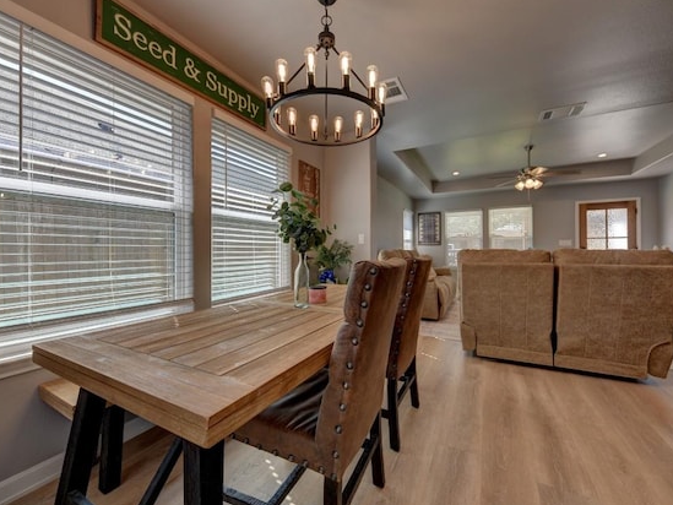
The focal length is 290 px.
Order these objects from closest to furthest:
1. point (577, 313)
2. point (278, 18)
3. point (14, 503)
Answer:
1. point (14, 503)
2. point (278, 18)
3. point (577, 313)

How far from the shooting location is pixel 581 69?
7.63 ft

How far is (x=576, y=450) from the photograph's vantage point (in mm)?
1502

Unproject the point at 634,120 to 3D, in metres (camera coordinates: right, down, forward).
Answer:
(3.84, -1.70, 3.72)

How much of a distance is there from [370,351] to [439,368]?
1.98 metres

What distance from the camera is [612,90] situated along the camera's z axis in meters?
2.62

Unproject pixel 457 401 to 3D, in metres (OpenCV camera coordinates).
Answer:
(0.85, 1.04, 2.01)

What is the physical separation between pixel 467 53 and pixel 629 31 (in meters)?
0.99

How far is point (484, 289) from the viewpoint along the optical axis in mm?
2610

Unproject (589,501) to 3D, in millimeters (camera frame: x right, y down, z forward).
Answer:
(1063, 1049, 1202)

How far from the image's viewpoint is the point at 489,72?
2391 millimetres

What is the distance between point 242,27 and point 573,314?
328 cm

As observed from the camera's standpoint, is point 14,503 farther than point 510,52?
No

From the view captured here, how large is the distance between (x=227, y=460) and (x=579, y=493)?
5.34 feet

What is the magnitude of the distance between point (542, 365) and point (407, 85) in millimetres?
2756

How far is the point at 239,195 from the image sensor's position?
251 centimetres

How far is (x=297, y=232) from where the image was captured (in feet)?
5.22

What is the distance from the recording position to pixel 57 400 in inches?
49.9

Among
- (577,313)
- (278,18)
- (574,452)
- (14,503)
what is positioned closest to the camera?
(14,503)

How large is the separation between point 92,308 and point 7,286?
351 millimetres

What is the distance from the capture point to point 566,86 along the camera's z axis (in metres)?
2.57

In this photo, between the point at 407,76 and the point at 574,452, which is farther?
the point at 407,76

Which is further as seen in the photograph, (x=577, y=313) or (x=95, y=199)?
(x=577, y=313)
